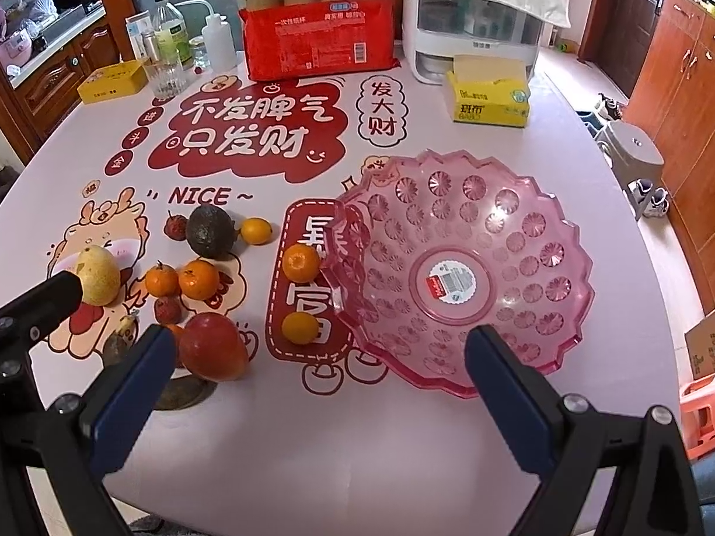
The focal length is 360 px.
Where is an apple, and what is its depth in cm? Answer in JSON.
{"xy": [214, 353], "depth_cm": 28.0}
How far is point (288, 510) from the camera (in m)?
0.238
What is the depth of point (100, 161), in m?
0.556
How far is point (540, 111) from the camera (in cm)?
55.7
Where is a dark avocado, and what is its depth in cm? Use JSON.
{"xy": [210, 230], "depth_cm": 38.1}
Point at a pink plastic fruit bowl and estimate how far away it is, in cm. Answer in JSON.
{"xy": [441, 245], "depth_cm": 39.4}
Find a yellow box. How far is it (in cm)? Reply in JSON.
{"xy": [487, 90], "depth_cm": 50.2}
